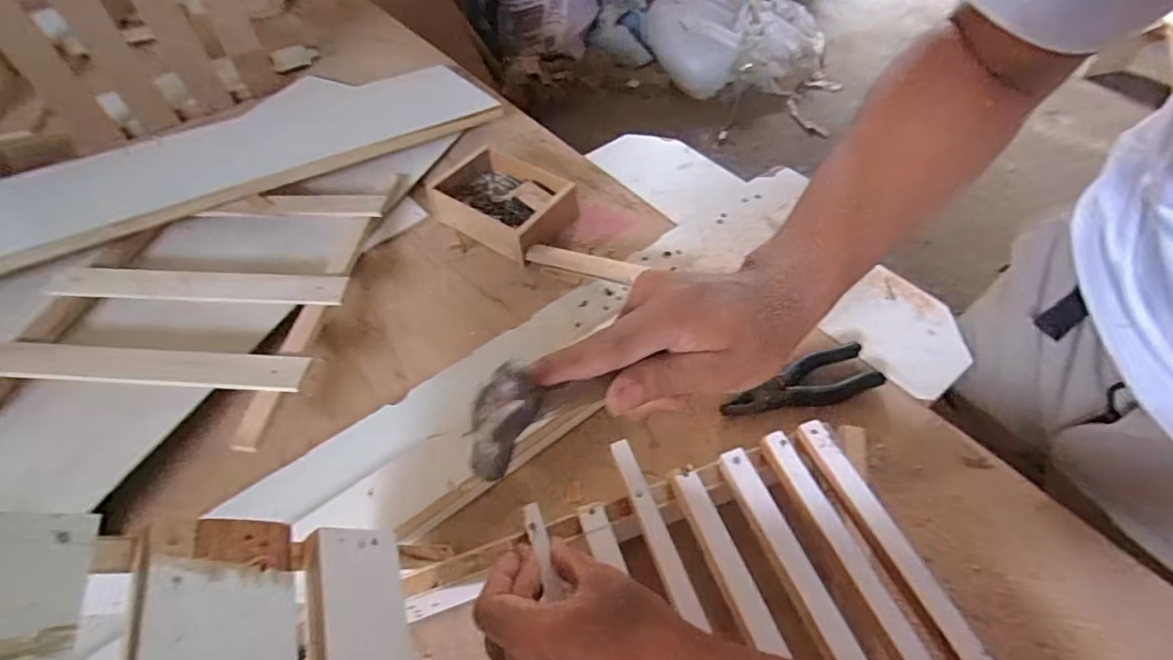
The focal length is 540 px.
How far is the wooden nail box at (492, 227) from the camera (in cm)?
64.5
